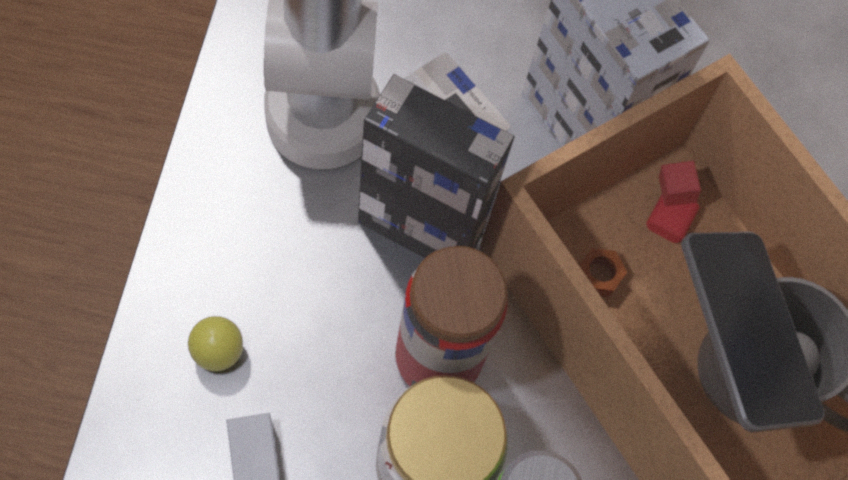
point-to-point distance the surface at (635,85)–the charger seen at (672,220) (millimetres): 154
estimated 3D distance, the phone seen at (752,331) to the surface at (810,18) (millimetres): 354
nearer item, the phone seen at (752,331) vs the surface at (354,159): phone seen at (752,331)
